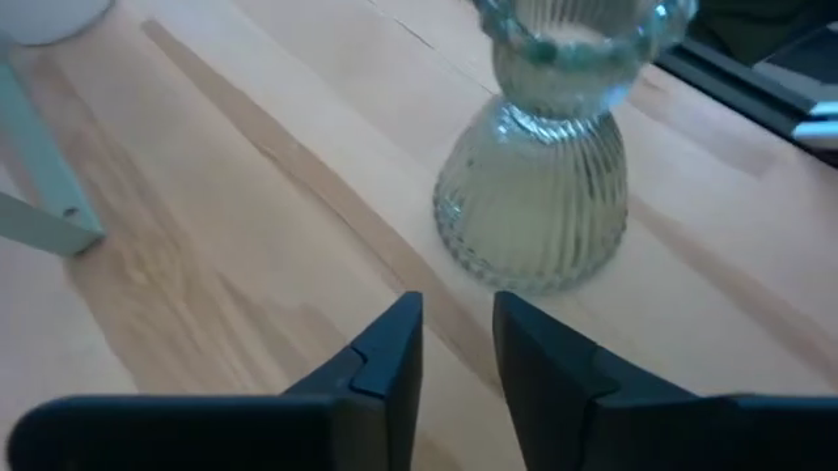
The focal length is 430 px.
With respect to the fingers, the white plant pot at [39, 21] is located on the left.
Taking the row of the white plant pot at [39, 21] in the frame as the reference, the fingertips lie below it.
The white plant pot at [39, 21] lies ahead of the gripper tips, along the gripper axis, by 16 cm.
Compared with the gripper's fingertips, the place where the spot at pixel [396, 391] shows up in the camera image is lower.
